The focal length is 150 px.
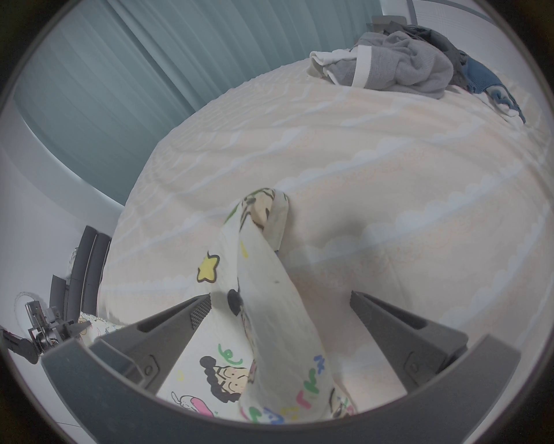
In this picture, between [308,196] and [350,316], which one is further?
[308,196]

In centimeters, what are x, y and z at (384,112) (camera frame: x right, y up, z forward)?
(13.4, 13.6, 13.4)

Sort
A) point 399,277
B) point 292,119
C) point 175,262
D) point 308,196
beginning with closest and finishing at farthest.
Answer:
point 399,277, point 308,196, point 175,262, point 292,119

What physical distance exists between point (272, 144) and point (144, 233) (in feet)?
0.947

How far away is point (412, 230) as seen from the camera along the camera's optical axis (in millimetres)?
84

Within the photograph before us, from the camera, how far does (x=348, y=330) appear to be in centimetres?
7.4

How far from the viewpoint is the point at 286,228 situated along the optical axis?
125 millimetres

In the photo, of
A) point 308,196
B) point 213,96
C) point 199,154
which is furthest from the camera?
point 213,96

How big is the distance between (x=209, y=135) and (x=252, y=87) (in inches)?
13.53

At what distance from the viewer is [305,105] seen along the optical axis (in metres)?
0.206

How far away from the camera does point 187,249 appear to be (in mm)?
160

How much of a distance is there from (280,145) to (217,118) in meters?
0.348

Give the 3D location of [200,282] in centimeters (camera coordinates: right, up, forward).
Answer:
(-5.1, -4.0, 8.9)

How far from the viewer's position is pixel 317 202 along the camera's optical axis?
0.124 metres

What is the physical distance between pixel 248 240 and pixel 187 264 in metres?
0.125

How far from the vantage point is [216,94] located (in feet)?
2.668

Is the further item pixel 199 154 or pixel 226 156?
pixel 199 154

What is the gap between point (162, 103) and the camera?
2.432 feet

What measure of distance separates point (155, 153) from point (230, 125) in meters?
0.611

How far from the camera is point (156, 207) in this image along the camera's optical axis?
0.256m

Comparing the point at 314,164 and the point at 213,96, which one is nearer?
the point at 314,164

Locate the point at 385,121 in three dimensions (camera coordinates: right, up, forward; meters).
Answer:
(0.127, 0.117, 0.129)

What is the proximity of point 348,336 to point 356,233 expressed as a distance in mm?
70
